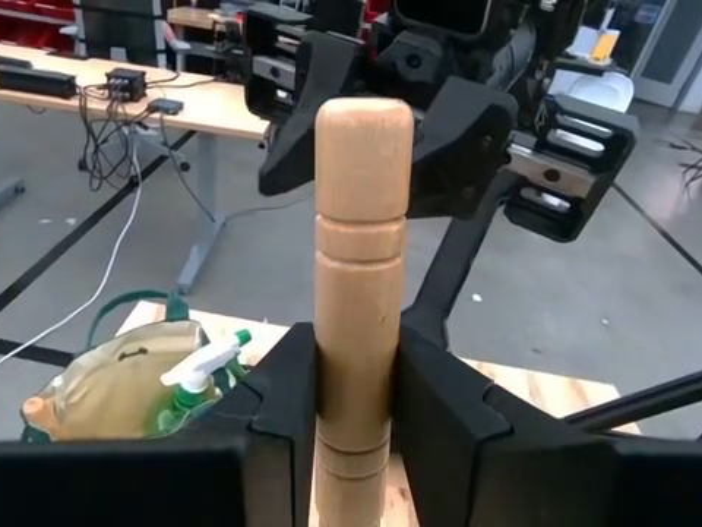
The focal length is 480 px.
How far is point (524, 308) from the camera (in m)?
2.386
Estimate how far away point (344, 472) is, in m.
0.099
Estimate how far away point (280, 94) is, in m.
0.259
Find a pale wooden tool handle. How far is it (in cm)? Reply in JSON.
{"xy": [363, 125], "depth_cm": 7.5}
